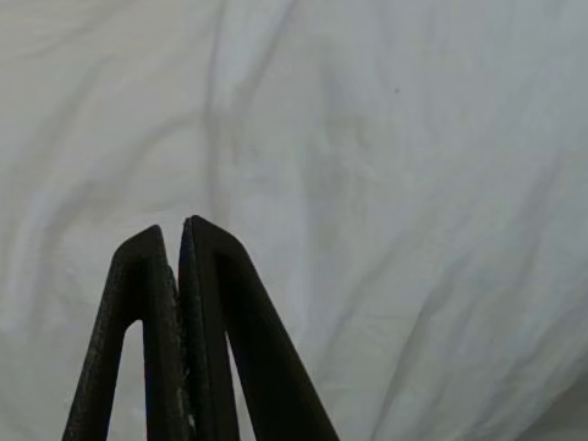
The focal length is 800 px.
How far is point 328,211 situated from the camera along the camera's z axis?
1.377ft

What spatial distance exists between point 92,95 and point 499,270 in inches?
9.49

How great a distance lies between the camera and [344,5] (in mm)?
457

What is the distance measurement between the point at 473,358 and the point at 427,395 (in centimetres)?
2.9

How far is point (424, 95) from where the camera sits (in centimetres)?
42.7

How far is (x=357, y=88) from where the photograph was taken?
434mm

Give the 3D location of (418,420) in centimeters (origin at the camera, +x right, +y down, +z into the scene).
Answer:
(6.1, 10.2, 42.1)

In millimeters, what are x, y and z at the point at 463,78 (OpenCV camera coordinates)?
(80, -69, 429)

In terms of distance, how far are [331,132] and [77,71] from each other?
16.0 centimetres

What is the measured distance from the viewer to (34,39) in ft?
1.611

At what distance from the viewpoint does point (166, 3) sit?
0.519 m

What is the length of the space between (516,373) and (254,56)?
0.218 m

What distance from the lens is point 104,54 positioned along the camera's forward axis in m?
0.483

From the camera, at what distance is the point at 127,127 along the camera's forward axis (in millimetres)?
455

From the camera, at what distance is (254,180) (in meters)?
0.431

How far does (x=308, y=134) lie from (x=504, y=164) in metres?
0.095

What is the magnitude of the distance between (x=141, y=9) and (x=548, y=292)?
0.966 ft

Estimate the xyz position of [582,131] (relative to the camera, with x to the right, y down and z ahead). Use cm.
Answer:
(13.1, -4.1, 42.0)
